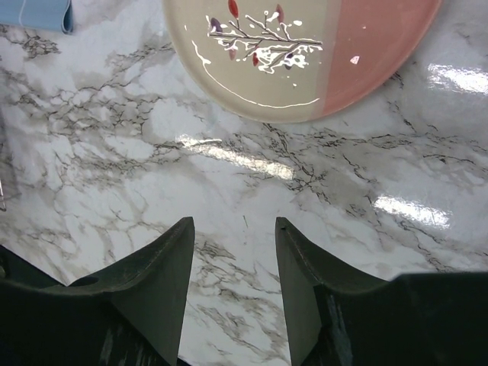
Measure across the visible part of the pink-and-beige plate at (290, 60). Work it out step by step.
Actual span ≈ 17.4 cm
Edge pixels: (181, 61), (403, 61)
Apparent span = 403 - 181 = 222 px
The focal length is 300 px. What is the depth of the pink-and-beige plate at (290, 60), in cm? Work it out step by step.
Depth = focal length * actual span / apparent span = 300 * 17.4 / 222 = 23.5 cm
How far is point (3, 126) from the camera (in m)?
0.44
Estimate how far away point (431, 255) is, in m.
0.23
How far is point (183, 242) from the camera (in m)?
0.12
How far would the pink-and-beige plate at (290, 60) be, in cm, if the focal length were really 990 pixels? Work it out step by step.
Depth = focal length * actual span / apparent span = 990 * 17.4 / 222 = 77.6 cm
